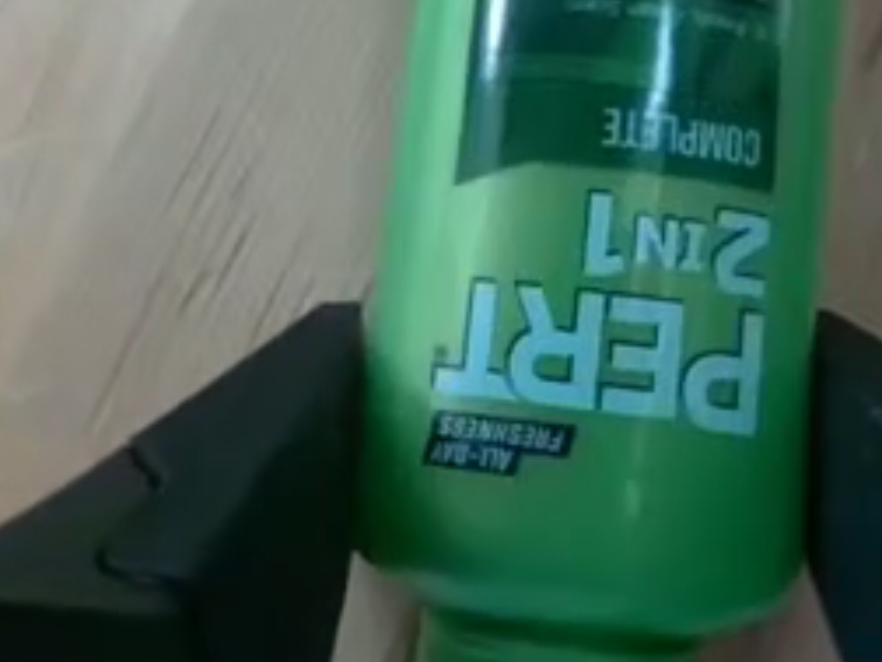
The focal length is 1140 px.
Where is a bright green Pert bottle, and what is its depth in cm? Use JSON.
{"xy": [631, 68], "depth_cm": 9.4}
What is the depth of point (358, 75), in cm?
11.5
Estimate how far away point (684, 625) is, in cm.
9.0
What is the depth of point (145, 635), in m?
0.052
